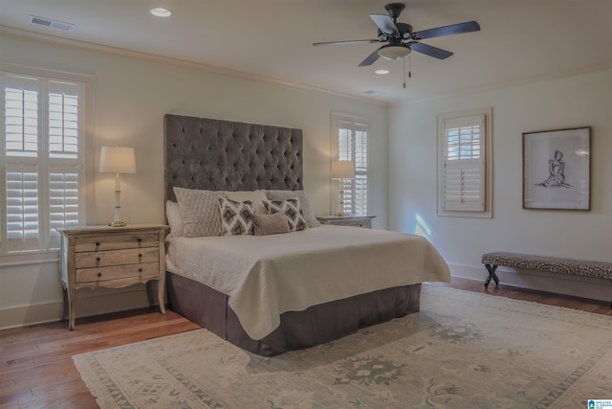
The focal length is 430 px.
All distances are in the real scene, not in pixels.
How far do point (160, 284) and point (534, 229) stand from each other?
4.34 metres

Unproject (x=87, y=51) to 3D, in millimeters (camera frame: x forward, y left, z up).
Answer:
(3996, 2040, 1428)

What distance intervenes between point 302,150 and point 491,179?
250 centimetres

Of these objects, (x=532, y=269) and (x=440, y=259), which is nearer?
(x=440, y=259)

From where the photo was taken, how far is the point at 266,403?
7.54ft

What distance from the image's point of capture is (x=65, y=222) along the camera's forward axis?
153 inches

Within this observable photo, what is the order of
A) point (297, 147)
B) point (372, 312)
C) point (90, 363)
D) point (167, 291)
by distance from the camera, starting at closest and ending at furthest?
point (90, 363), point (372, 312), point (167, 291), point (297, 147)

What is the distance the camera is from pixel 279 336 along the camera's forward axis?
2.99 m

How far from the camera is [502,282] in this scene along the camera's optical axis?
548 cm

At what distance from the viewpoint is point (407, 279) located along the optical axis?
12.4 ft

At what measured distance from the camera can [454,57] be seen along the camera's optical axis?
14.4 ft

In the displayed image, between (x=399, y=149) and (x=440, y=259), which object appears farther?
(x=399, y=149)

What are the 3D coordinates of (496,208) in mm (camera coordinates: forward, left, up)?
(5547, -2472, -50)

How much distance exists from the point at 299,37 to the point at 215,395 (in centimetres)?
295

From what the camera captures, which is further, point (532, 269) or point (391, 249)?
point (532, 269)

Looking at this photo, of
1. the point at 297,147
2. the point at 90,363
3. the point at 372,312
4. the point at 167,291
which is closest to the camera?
the point at 90,363

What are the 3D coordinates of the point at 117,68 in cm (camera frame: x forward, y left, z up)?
(416, 183, 132)

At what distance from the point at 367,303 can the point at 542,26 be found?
2699 mm

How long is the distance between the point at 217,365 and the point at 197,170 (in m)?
2.34

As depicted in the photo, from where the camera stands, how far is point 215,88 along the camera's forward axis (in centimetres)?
481

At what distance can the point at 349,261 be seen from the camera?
3367mm

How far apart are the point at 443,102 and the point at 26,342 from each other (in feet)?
18.2

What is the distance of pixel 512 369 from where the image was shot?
2.74 m
